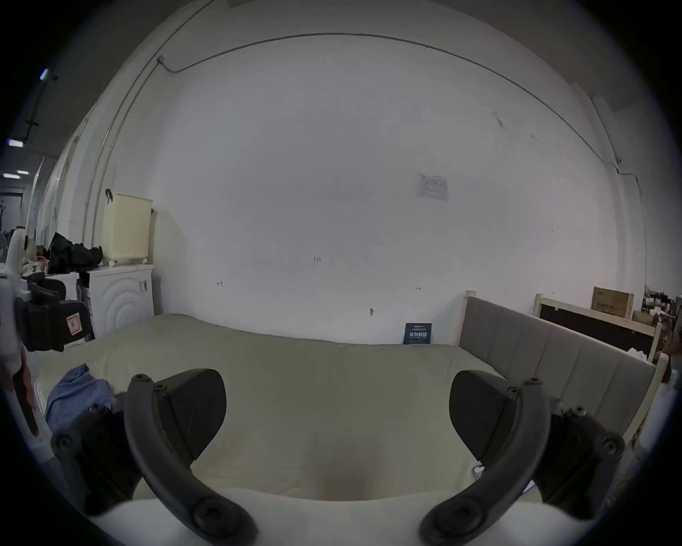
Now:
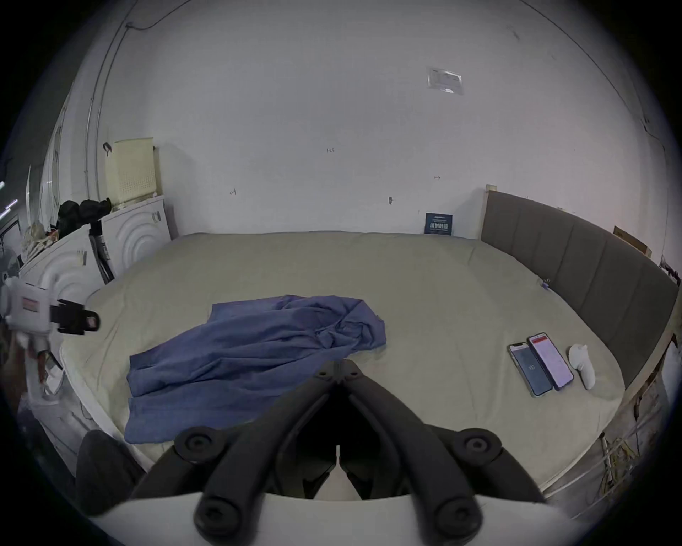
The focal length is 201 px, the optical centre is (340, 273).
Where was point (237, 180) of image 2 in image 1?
[225, 272]
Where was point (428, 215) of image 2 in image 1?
[408, 325]
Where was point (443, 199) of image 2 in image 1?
[423, 308]
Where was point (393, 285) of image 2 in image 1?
[368, 415]
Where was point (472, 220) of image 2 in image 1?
[451, 327]
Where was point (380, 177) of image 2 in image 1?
[363, 289]
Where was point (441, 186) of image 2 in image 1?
[422, 296]
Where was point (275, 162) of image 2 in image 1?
[264, 263]
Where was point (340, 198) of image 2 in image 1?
[322, 308]
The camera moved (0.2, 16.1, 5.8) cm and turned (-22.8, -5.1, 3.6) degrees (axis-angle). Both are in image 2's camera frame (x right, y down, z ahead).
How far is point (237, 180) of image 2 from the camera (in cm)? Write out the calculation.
In image 1: (225, 272)
Lens distortion: too large to triangulate
Depth by eye ≈ 108.1 cm
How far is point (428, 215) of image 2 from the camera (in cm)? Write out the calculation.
In image 1: (408, 325)
Lens distortion: too large to triangulate
Depth by eye ≈ 110.1 cm
